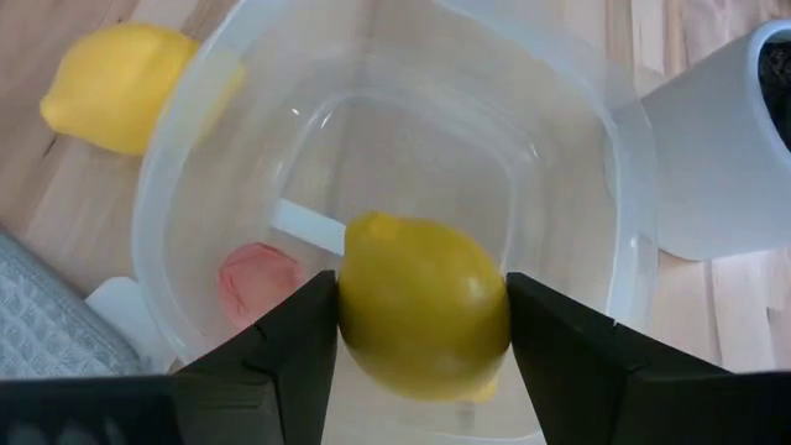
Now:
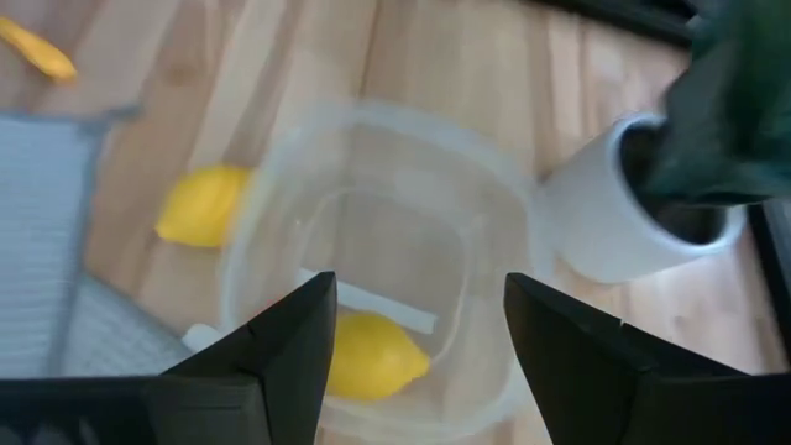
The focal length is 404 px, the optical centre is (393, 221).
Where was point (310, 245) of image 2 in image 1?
[297, 167]
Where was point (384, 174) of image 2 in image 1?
[409, 80]
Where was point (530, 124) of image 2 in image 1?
[601, 42]
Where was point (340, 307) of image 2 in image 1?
[335, 260]
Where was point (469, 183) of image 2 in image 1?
[527, 103]
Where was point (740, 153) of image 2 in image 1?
out of view
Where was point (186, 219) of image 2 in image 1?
[90, 96]
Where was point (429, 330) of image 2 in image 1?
hidden
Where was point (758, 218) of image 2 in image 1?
out of view
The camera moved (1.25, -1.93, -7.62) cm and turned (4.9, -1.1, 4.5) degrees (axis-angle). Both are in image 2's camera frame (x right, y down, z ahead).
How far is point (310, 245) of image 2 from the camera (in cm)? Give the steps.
Match in image 1: (297, 167)
Lens distortion: small
Corrected for the turn = (297, 167) rotated by (-4.9, 1.1, -4.5) degrees = (303, 209)
Parallax in y = 209 - 245 = -36 px
Pixels from centre = 209 - 221 = -12 px
Depth = (focal length × move down - pixels from centre × move ahead) / parallax = (404 × (-1.93) - (-12) × (-7.62)) / (-36) = (-779.72 - 91.44) / (-36) = -871.16 / (-36) = 24.2 cm
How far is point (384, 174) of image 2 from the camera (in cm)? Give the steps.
Match in image 1: (409, 80)
Lens distortion: small
Corrected for the turn = (409, 80) rotated by (-4.9, 1.1, -4.5) degrees = (407, 117)
Parallax in y = 117 - 174 = -57 px
Pixels from centre = 117 - 221 = -104 px
Depth = (focal length × move down - pixels from centre × move ahead) / parallax = (404 × (-1.93) - (-104) × (-7.62)) / (-57) = (-779.72 - 792.48) / (-57) = -1572.2 / (-57) = 27.6 cm
